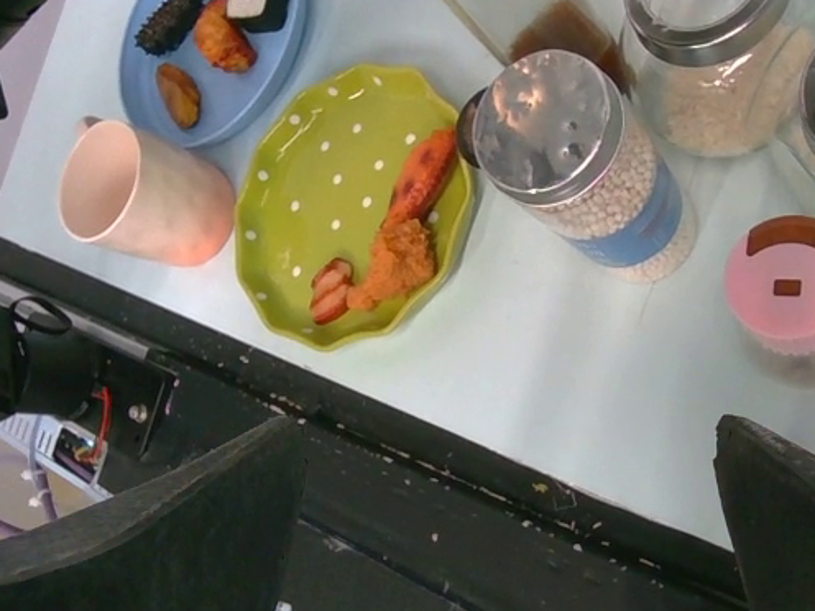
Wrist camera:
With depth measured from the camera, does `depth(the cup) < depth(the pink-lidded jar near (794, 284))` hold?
No.
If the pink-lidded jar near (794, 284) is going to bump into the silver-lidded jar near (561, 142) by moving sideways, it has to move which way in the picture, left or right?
Left.
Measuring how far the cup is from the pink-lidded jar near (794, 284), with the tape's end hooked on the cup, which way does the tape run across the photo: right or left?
Right.
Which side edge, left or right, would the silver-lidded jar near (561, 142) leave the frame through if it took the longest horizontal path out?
Left.
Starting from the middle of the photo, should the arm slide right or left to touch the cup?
Left.
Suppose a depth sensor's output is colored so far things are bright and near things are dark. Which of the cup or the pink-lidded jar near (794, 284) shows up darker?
The pink-lidded jar.
